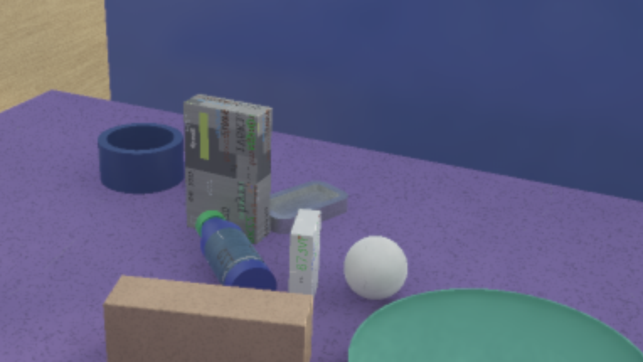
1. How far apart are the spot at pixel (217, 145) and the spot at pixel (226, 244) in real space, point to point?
Approx. 4.5 in
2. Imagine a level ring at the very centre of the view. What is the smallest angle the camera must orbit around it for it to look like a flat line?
Approx. 24 deg
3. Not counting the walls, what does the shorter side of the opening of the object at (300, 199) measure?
Approx. 1.5 in
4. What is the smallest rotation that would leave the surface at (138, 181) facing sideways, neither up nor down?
Approx. 0 deg
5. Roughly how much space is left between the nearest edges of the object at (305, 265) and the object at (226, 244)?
Approx. 0.4 in
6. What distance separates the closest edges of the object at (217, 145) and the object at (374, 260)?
Approx. 4.5 in
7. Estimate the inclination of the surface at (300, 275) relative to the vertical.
Approx. 0 deg
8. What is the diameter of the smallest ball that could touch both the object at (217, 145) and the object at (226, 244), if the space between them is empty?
Approx. 0.3 in
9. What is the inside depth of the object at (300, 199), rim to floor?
Approx. 0.3 in
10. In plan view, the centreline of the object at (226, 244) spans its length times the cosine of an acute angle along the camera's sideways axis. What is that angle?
Approx. 68 deg
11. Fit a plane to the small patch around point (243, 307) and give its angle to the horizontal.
Approx. 0 deg
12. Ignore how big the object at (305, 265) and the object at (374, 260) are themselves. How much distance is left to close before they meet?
Approx. 0.9 in
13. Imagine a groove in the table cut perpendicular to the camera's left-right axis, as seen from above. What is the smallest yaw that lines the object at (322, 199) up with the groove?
Approx. 47 deg
